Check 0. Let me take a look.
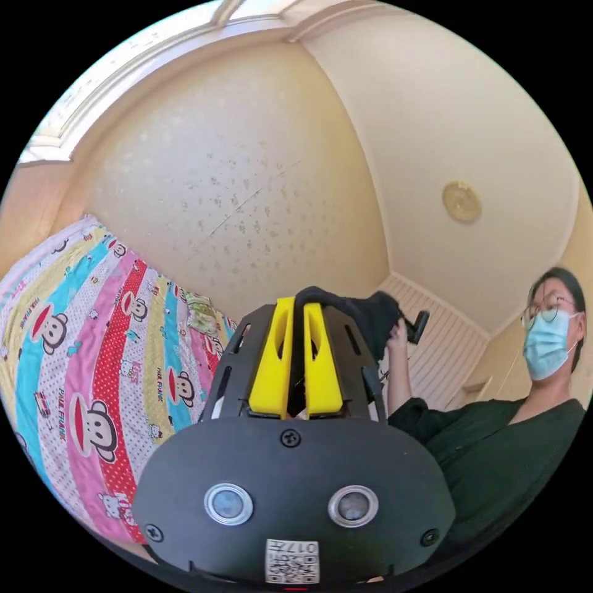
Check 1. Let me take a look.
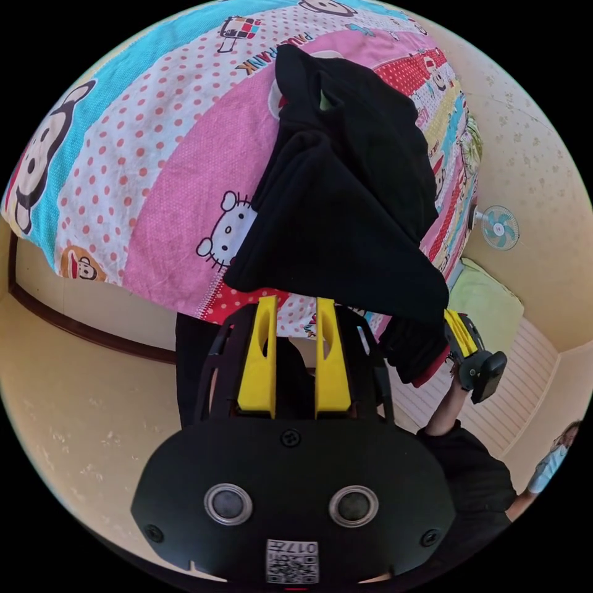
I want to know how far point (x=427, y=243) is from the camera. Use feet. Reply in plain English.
Approximately 1.9 feet.

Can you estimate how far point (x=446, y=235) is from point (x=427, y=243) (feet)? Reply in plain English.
It's about 1.0 feet.

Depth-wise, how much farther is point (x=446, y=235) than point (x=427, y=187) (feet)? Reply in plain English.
Around 1.2 feet, I think.

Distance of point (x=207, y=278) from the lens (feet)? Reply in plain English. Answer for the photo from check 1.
Around 0.7 feet.

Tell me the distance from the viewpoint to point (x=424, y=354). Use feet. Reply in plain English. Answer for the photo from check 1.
Depth: 1.9 feet.

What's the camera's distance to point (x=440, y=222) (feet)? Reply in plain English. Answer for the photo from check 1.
Estimated at 1.9 feet.

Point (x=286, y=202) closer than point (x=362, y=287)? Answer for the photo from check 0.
yes

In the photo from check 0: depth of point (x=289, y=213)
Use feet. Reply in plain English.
Somewhere near 5.3 feet.

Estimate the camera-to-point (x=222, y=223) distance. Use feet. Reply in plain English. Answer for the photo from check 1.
I'd estimate 0.6 feet.

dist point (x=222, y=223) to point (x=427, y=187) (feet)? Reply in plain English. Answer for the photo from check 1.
My estimate is 1.7 feet.

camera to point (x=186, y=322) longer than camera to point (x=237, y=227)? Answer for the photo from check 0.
no

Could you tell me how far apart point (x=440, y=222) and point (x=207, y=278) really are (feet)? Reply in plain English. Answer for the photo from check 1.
Best guess: 2.9 feet.

